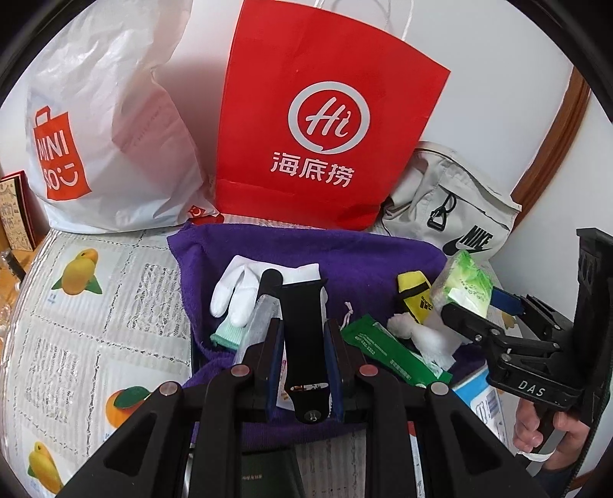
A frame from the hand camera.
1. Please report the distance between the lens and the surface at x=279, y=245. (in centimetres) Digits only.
25.6
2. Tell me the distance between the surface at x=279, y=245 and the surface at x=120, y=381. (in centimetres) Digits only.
21.6
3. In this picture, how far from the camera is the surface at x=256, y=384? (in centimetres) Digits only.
7.2
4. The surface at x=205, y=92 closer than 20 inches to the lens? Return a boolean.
True
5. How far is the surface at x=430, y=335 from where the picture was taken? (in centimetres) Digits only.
20.8
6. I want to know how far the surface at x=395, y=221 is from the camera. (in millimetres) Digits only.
359
